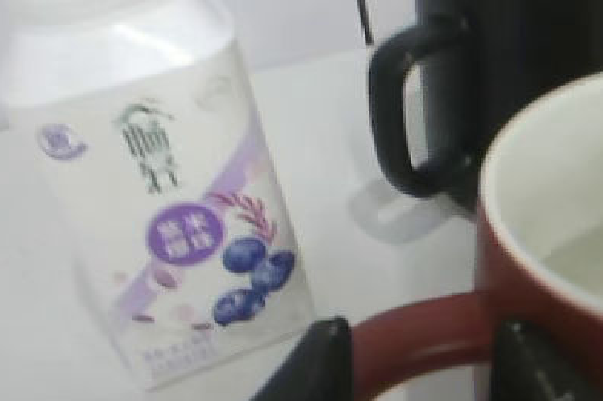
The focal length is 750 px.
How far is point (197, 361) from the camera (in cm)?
21.5
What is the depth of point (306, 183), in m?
0.293
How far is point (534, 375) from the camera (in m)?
0.097
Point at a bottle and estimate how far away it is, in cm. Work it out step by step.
Location: (128, 96)
Opposite edges: (44, 175), (253, 95)
Span in the image = √((253 − 44)² + (175 − 95)²) = 224 px
True span ≈ 5.2 cm
Distance from the camera = focal length × true span / span in the image = 750 × 5.2 / 224 = 17.4 cm
